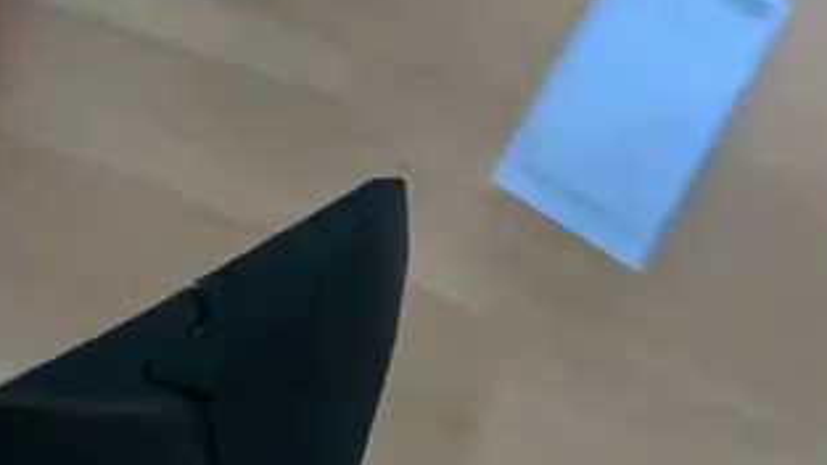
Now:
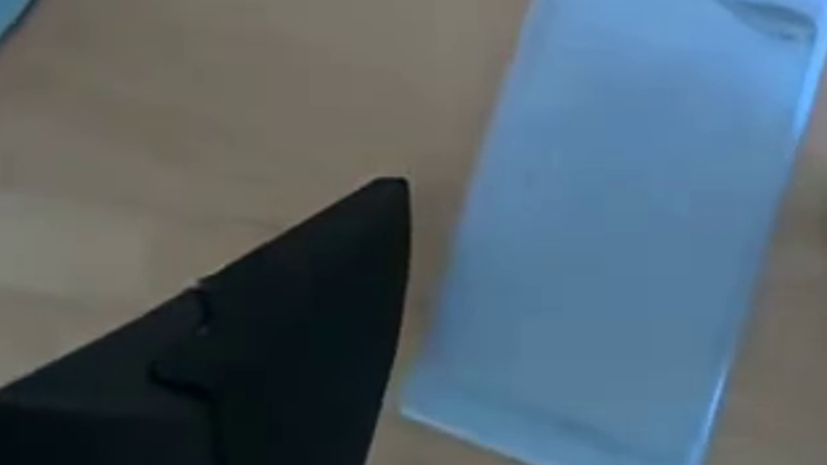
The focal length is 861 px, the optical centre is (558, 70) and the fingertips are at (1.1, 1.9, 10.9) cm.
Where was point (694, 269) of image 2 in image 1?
[676, 137]
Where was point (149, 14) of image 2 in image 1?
out of view
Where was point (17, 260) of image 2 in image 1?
[287, 65]
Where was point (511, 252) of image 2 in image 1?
[572, 106]
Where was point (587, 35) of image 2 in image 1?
out of view
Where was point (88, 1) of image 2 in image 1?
out of view
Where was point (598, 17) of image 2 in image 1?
out of view
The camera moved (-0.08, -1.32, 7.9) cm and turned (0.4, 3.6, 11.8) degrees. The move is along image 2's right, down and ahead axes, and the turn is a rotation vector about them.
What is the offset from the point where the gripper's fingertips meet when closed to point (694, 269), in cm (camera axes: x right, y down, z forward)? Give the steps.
Same point in image 1: (676, 137)
Lens distortion: small
Without the rotation = (676, 137) rotated by (-0.4, -3.6, -11.8) degrees = (633, 123)
Disparity in y = 123 - 269 = -146 px
Pixels from centre = 123 - 70 = 53 px
Depth = (focal length * move down - pixels from centre * move ahead) / disparity = (861 * (-1.32) - 53 * 7.9) / (-146) = (-1136.52 - 418.7) / (-146) = -1555.22 / (-146) = 10.7 cm
Right of the camera = (x - centre x) * depth / focal length = (694 - 558) * 10.7 / 861 = 1.7 cm
Down from the camera = (y - centre y) * depth / focal length = (269 - 70) * 10.7 / 861 = 2.5 cm
From the fingertips = (right, down, depth) - fingertips = (1.7, 2.5, 10.7) - (1.1, 1.9, 10.9) = (0.6, 0.6, -0.2) cm
Would the fingertips close on that exact spot? yes
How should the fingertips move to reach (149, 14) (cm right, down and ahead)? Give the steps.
Same point in image 1: out of view, so can't triangulate
Depth by eye: about 12.0 cm
Right of the camera = (x - centre x) * depth / focal length = (149 - 558) * 12.0 / 861 = -5.7 cm
Down from the camera = (y - centre y) * depth / focal length = (14 - 70) * 12.0 / 861 = -0.8 cm
From the fingertips = (right, down, depth) - fingertips = (-5.7, -0.8, 12.0) - (1.1, 1.9, 10.9) = (-6.8, -2.7, 1.1) cm
Would the fingertips close on that exact spot? no
